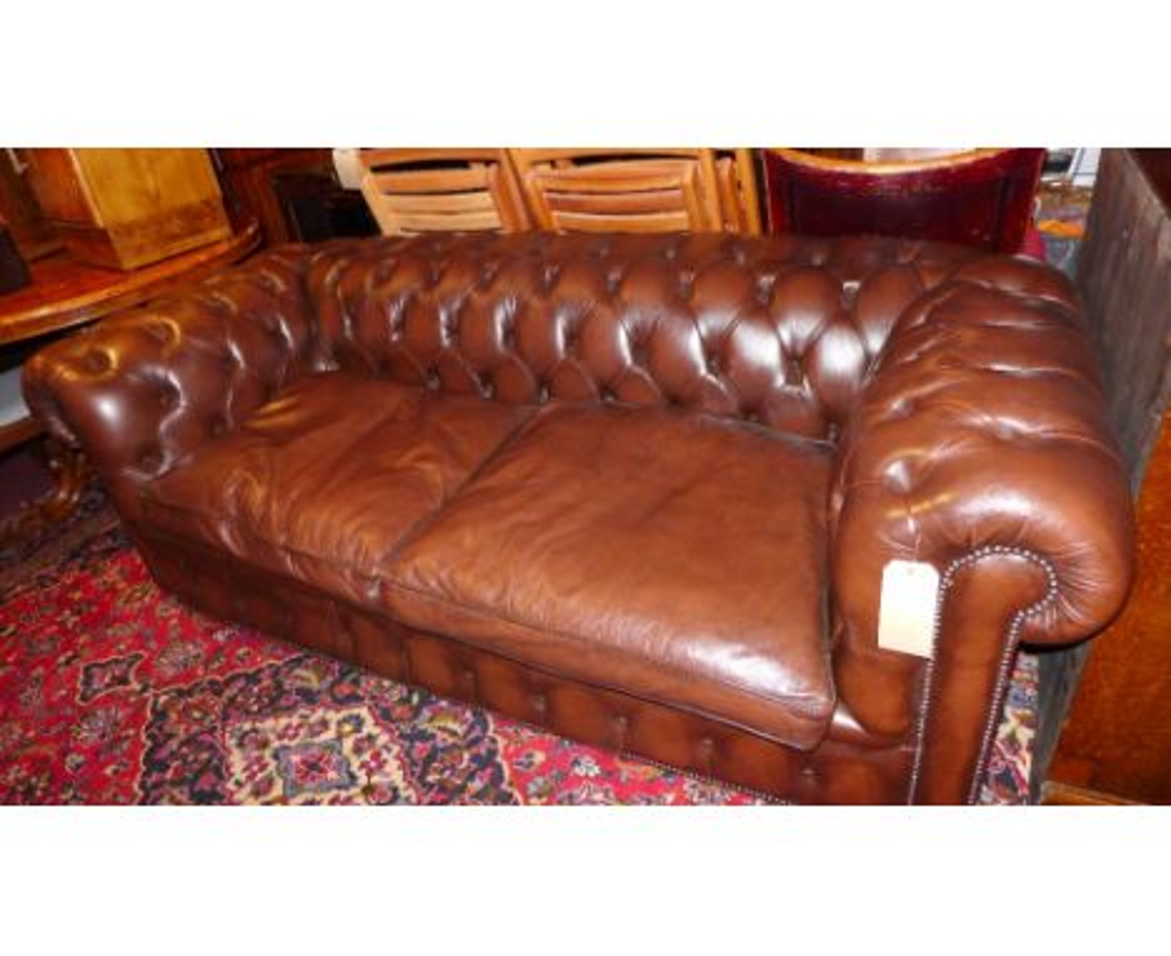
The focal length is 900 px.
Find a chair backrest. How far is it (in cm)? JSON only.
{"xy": [907, 196], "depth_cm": 173.3}
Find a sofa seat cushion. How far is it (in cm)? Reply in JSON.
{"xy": [641, 564], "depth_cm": 144.4}
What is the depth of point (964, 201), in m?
1.740
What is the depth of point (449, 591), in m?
1.511
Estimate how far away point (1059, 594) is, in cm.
110.1
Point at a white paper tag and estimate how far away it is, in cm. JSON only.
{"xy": [909, 606], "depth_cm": 116.0}
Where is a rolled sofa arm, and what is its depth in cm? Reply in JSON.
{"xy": [977, 509], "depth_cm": 108.8}
